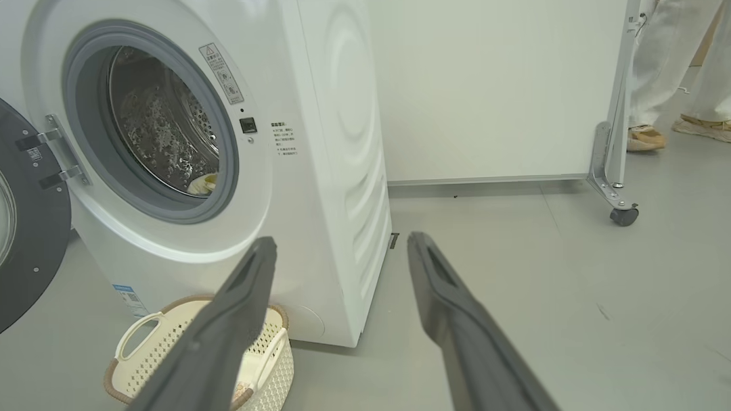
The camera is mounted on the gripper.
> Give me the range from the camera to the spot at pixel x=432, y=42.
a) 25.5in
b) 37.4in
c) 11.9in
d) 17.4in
b
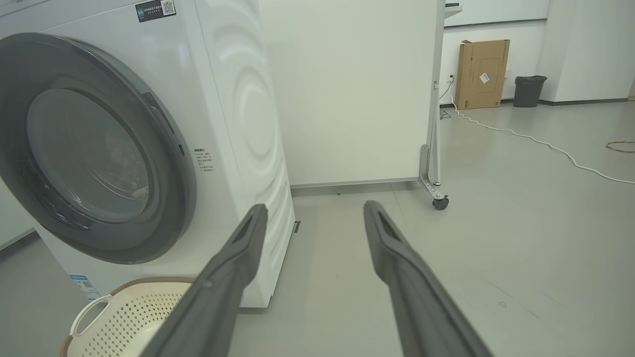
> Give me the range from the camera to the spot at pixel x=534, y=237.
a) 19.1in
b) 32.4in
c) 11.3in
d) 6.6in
b
